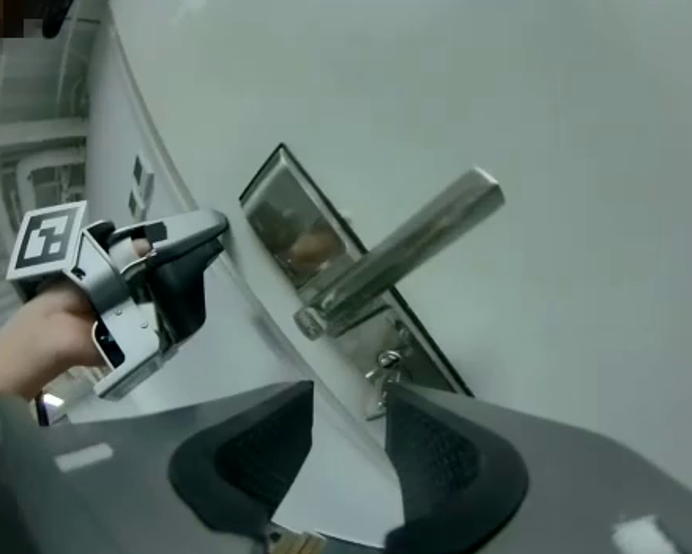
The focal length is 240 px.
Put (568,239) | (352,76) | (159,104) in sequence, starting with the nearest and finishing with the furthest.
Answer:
(568,239) < (352,76) < (159,104)

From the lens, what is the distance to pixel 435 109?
0.406ft

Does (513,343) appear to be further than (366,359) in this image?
No

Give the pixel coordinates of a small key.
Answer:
[383, 370]

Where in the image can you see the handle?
(401, 259)

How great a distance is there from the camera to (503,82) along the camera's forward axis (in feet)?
0.335

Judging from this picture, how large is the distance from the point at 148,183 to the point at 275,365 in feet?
1.498

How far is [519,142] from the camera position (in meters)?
0.108

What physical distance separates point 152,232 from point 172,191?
0.276 metres

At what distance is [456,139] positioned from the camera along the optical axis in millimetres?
124

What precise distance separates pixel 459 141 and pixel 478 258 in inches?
2.86

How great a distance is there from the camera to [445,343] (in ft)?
0.527

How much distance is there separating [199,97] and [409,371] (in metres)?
0.331

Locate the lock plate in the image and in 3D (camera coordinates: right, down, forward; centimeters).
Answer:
[312,242], at (-2.5, -2.6, 17.8)

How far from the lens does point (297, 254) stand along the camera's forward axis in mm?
188

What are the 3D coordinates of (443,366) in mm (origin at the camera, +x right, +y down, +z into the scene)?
(70, 65, 159)

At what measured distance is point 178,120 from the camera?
8.33 inches

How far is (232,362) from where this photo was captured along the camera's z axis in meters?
0.460

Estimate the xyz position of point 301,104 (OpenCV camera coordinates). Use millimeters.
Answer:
(-34, -131, 156)

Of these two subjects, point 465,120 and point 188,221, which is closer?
point 465,120
